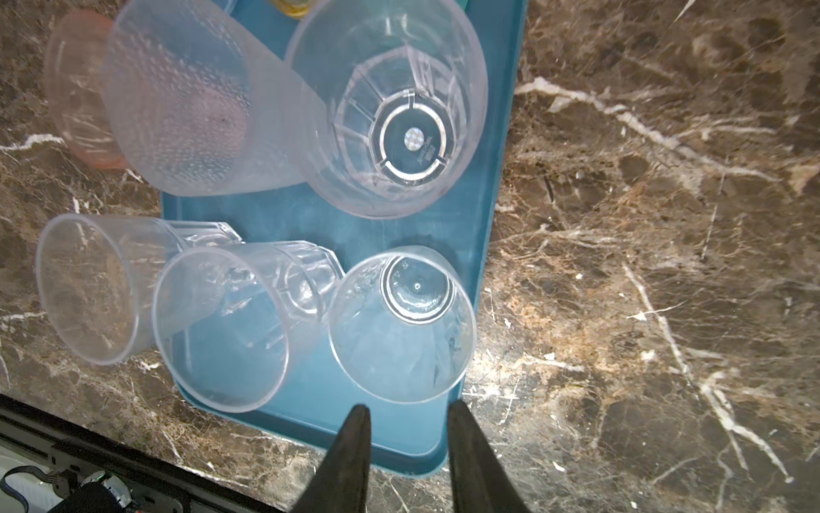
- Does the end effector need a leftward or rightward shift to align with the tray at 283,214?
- Left
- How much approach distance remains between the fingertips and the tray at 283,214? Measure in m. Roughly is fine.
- About 0.16 metres
